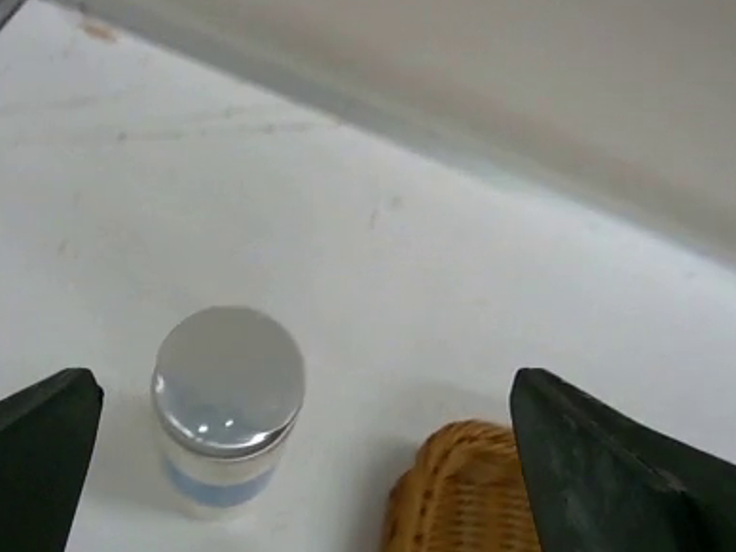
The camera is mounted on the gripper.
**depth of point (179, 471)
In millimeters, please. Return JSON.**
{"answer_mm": 307}

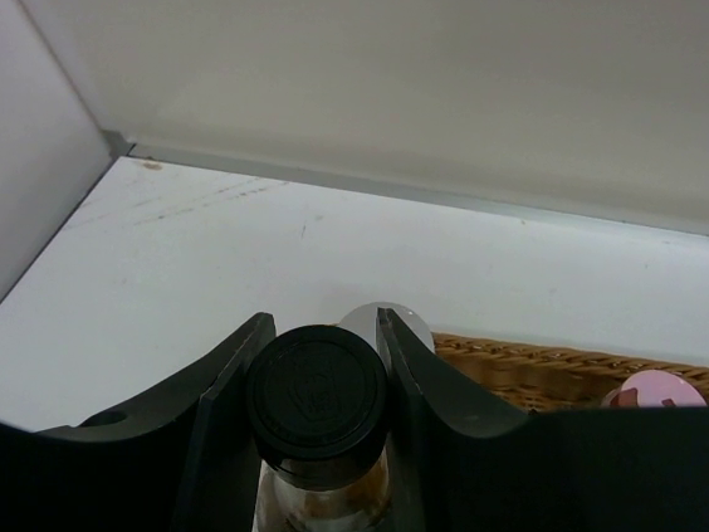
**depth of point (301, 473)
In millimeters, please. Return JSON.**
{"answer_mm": 101}

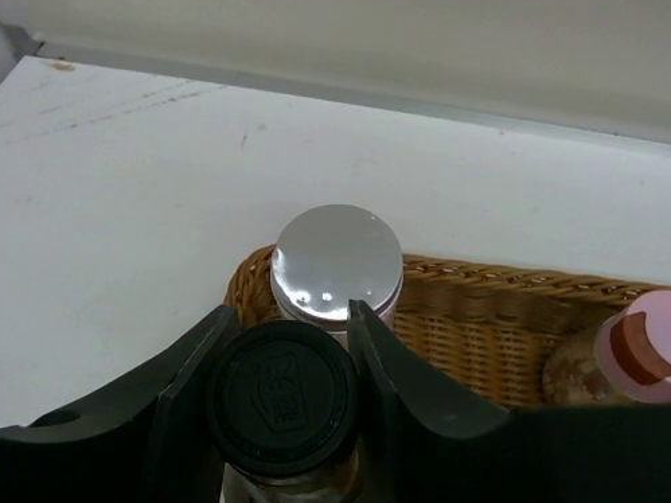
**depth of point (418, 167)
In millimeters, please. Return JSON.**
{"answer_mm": 451}

